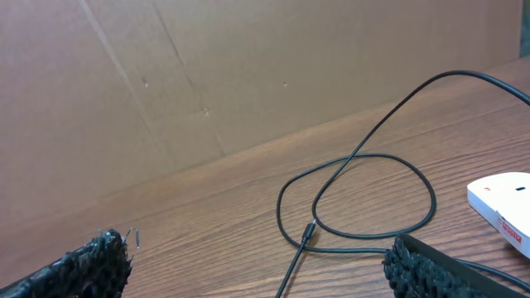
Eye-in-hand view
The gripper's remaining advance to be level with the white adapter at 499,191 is 6 inches.
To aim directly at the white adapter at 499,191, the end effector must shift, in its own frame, down.
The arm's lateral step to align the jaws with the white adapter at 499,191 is 9 inches right.
